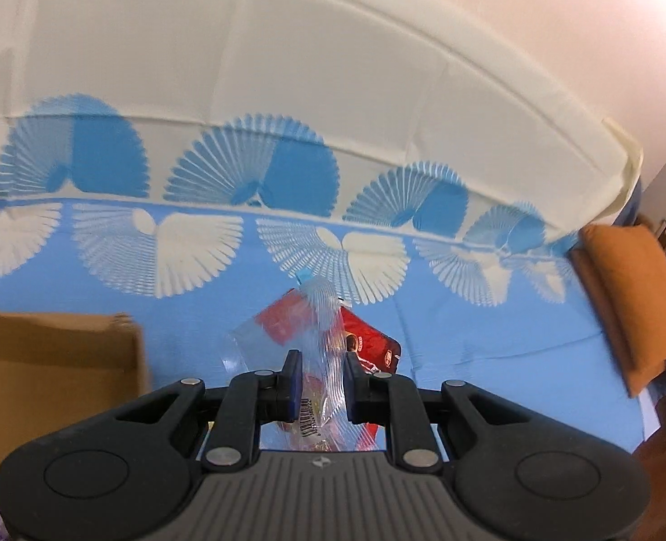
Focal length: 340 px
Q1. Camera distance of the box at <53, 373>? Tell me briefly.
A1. It's 0.253 m away.

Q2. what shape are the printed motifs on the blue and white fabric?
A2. They're rounded fans, a bit like scallop shells.

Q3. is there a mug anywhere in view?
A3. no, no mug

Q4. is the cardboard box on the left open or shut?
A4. open

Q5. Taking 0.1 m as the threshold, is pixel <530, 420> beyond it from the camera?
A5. nope

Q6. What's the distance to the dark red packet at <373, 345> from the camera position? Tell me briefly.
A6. It's roughly 0.456 m from the lens.

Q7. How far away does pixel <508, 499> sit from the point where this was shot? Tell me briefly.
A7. It's 0.044 m away.

